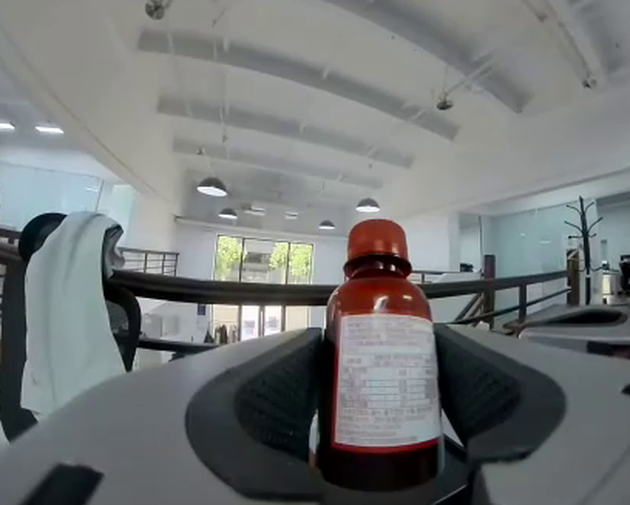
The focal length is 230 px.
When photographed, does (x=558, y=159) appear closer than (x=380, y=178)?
Yes

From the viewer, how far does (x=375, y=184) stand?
6006 millimetres

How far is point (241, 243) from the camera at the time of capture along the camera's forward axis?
264.74 inches

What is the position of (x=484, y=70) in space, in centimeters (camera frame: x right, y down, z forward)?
(206.9, -236.9, 189.8)

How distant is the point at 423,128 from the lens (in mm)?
3524

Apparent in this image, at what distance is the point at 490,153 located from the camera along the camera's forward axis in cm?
316.1

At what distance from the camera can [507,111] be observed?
239.5cm

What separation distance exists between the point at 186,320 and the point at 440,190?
7626 mm

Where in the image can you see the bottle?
(383, 363)

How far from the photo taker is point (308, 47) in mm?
2394

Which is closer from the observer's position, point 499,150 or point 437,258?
point 499,150

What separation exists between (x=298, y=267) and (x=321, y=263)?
68.6 centimetres

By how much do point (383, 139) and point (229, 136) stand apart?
3.203 m

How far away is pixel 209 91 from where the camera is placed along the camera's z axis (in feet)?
11.227

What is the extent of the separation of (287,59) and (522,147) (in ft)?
13.090

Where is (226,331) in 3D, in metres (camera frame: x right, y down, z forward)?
(-2.731, 2.388, 7.138)

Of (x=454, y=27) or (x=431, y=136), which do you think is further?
(x=431, y=136)

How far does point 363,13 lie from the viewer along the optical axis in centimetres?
159.5
